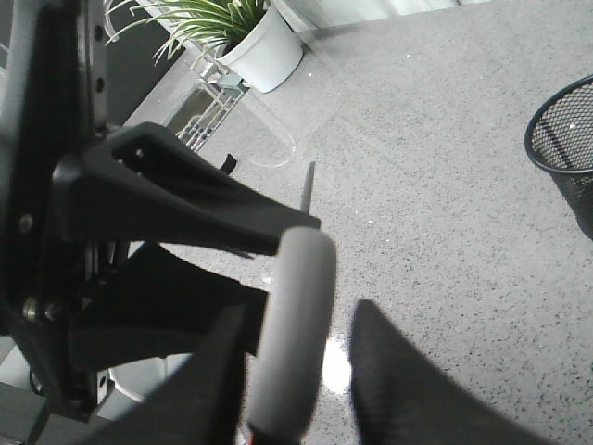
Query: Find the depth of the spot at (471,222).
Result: Close to 44.1 cm.
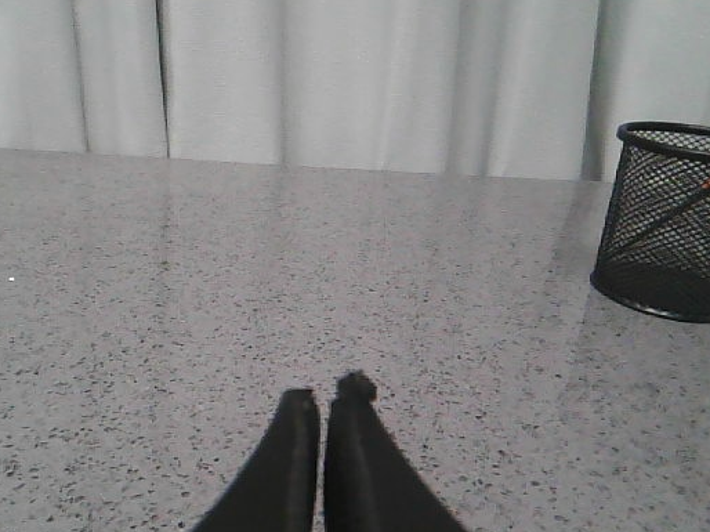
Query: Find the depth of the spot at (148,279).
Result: Close to 38.3 cm.
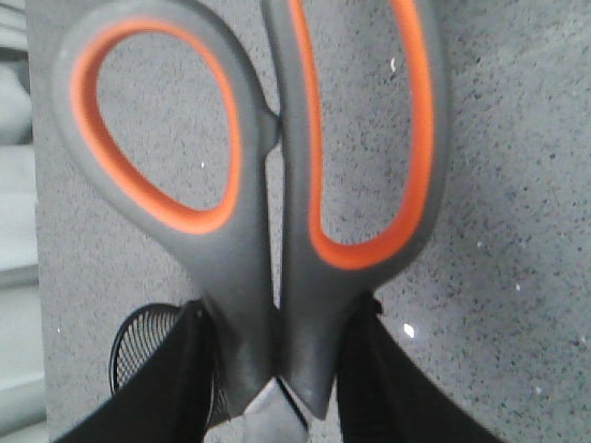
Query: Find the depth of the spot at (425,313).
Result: Close to 34.4 cm.
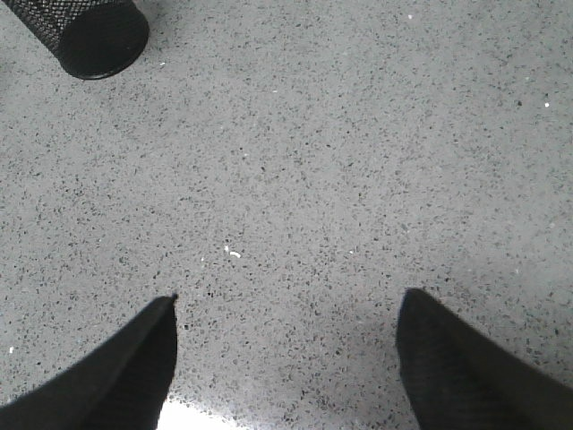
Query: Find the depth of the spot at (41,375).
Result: Close to 28.6 cm.
